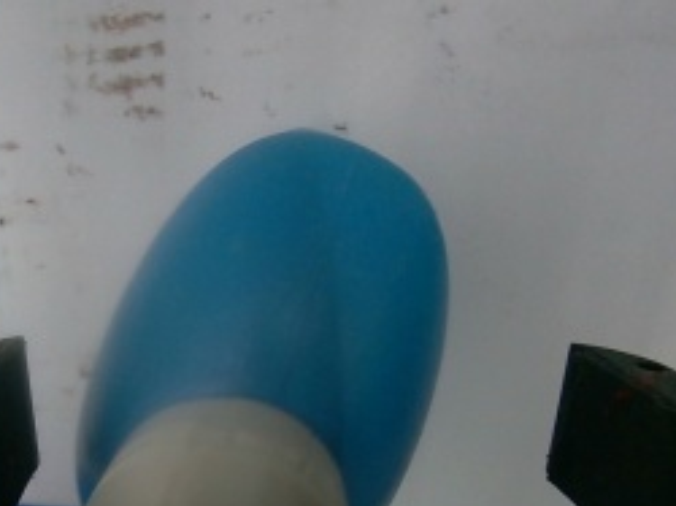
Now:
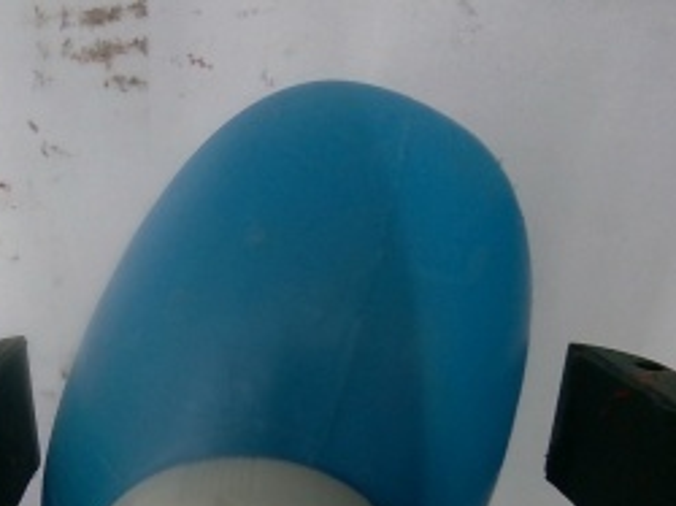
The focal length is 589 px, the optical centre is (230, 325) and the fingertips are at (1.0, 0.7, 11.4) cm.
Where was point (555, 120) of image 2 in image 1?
[528, 149]
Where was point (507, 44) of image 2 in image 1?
[483, 82]
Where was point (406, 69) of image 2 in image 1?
[393, 102]
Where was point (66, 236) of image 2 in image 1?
[87, 248]
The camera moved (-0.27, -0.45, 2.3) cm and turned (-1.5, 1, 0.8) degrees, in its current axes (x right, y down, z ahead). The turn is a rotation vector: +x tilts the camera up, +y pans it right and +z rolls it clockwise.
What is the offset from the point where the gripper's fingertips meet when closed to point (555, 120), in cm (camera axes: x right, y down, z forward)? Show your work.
Same point in image 1: (528, 149)
Lens distortion: small
With the camera's turn undone = (528, 149) rotated by (1.5, -1, -0.8) degrees = (515, 130)
Shift in x = 515 − 555 = -40 px
Pixels from centre = 515 − 230 = 285 px
Depth = (focal length × move right − pixels from centre × move ahead) ÷ shift = (589 × (-0.27) − 285 × 2.3) ÷ (-40) = (-159.03 − 655.5) ÷ (-40) = -814.53 ÷ (-40) = 20.4 cm
Right of the camera ≈ 11.4 cm
Down from the camera ≈ -7.2 cm
Offset = (right, down, depth) − fingertips = (11.4, -7.2, 20.4) − (1.0, 0.7, 11.4) = (10.4, -7.9, 9.0) cm
Between the fingers? no
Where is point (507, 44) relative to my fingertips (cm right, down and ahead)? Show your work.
Same point in image 1: (483, 82)
Lens distortion: small
With the camera's turn undone = (483, 82) rotated by (1.5, -1, -0.8) degrees = (470, 62)
Shift in x = 470 − 507 = -37 px
Pixels from centre = 470 − 230 = 240 px
Depth = (focal length × move right − pixels from centre × move ahead) ÷ shift = (589 × (-0.27) − 240 × 2.3) ÷ (-37) = (-159.03 − 552) ÷ (-37) = -711.03 ÷ (-37) = 19.2 cm
Right of the camera ≈ 9.1 cm
Down from the camera ≈ -9.3 cm
Offset = (right, down, depth) − fingertips = (9.1, -9.3, 19.2) − (1.0, 0.7, 11.4) = (8.1, -10.0, 7.8) cm
Between the fingers? no
